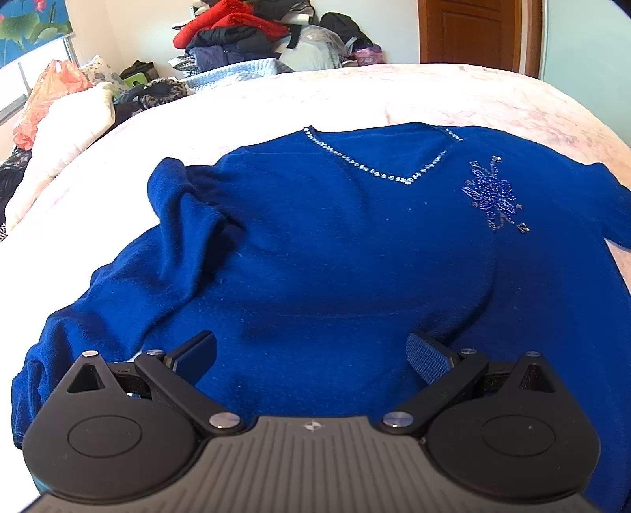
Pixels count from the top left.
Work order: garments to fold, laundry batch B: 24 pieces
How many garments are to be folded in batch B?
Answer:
24 pieces
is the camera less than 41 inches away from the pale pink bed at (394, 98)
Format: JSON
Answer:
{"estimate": true}
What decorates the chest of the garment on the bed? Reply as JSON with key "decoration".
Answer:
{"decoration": "beaded floral design"}
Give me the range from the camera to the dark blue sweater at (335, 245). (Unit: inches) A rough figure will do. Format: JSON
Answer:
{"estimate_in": 9}
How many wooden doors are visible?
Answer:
One
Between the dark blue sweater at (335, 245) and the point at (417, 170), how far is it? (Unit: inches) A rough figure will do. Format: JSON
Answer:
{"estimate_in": 5}
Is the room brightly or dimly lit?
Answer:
Brightly lit
